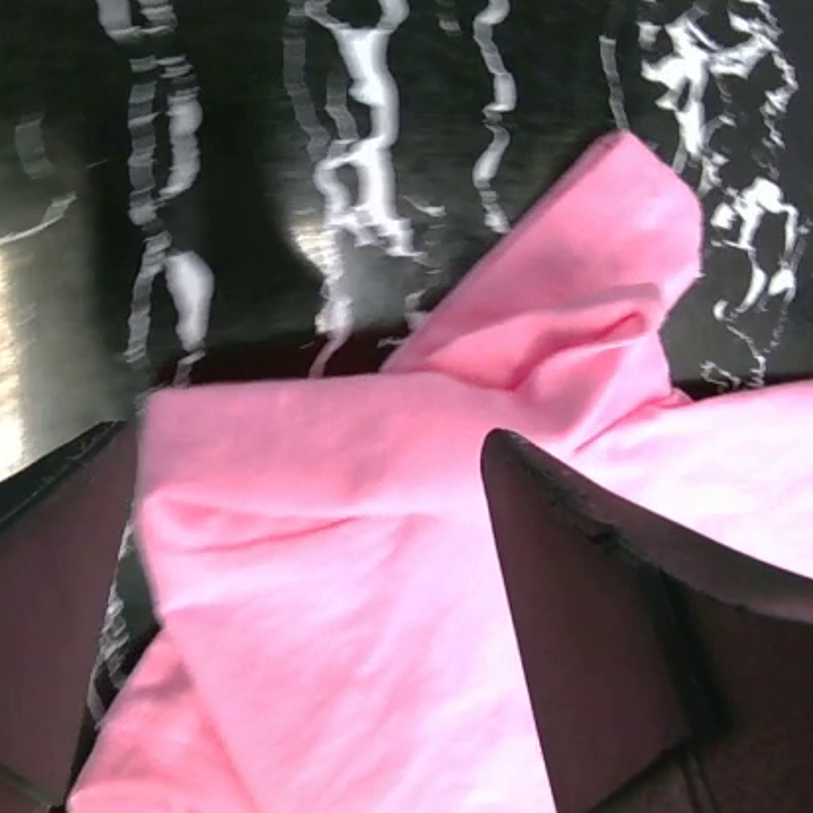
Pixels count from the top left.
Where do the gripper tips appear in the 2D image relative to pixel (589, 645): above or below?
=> The gripper tips appear above pixel (589, 645) in the 2D image.
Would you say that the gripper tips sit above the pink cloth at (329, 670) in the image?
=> Yes.
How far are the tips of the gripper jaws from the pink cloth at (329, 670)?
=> The pink cloth at (329, 670) lies roughly 0.134 meters from the fingertips.
